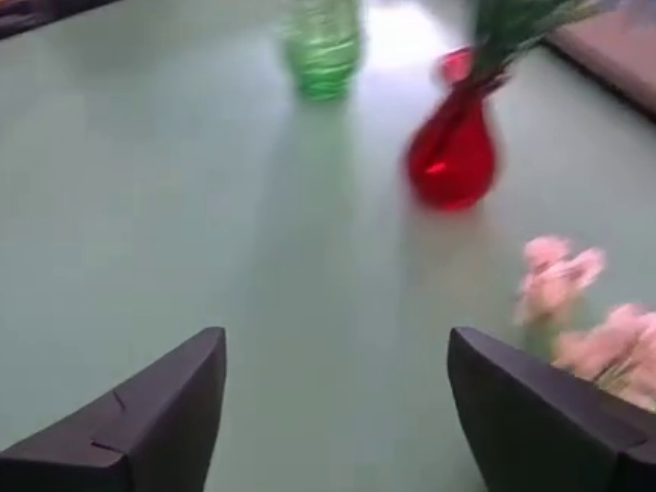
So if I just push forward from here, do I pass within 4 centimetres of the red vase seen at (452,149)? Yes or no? No.
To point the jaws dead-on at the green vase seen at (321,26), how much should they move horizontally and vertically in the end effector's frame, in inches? 0.1 inches right / 3.8 inches up.
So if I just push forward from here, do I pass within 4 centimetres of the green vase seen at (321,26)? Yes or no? No.
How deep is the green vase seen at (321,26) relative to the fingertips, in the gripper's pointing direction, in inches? Approximately 13.0 inches.
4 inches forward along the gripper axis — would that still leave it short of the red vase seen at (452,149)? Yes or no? Yes.
